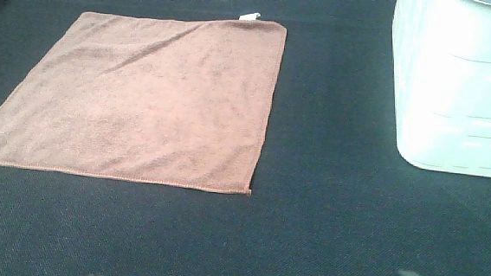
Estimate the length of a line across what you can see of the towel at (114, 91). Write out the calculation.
True size ≈ 32.5 cm
Endpoints: (24, 80), (270, 110)
Apparent size = √((270 - 24)² + (110 - 80)²) = 248 px
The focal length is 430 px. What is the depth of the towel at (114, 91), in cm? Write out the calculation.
Distance from the camera = focal length · true size / apparent size = 430 · 32.5 / 248 = 56.4 cm
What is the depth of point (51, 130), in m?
0.512
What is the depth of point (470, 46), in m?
0.346
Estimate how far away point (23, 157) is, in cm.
48.5
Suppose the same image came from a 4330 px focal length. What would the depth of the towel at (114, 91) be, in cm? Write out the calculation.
Distance from the camera = focal length · true size / apparent size = 4330 · 32.5 / 248 = 567.4 cm
